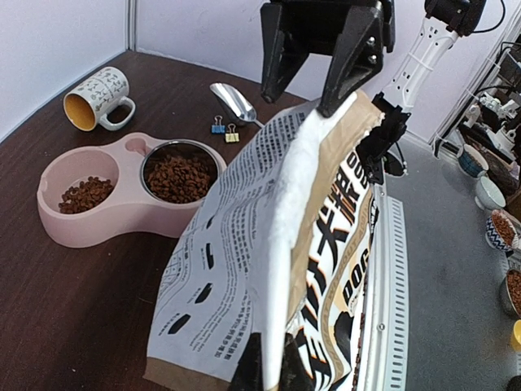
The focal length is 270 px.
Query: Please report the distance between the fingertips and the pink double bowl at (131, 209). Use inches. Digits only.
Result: 11.8
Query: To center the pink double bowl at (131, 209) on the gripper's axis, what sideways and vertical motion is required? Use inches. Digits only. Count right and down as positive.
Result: [-7.1, 2.2]
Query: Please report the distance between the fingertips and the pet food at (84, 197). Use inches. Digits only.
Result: 14.7
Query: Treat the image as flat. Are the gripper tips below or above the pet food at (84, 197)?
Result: below
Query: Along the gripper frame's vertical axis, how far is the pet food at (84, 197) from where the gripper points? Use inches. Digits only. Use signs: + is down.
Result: 1.8
